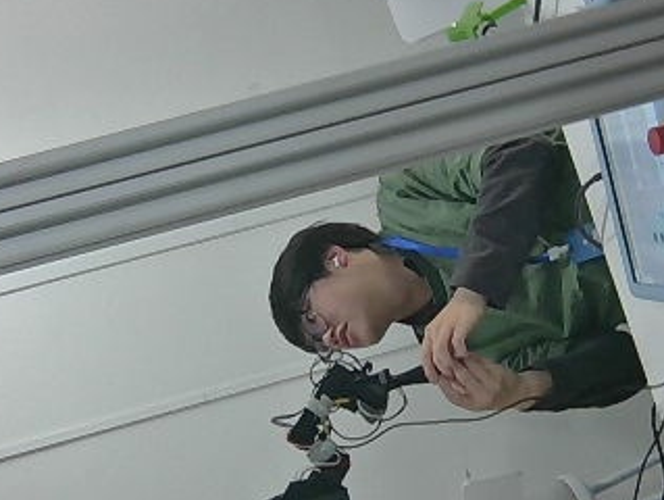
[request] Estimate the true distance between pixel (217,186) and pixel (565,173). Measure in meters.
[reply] about 0.984 meters
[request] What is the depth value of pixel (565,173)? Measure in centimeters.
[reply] about 148.1 centimeters
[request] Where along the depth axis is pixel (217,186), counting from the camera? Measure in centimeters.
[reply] about 59.8 centimeters
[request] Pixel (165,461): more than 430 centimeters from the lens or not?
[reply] no
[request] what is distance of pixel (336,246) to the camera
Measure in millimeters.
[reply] about 1558 millimeters
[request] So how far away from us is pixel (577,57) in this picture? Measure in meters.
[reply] about 0.613 meters
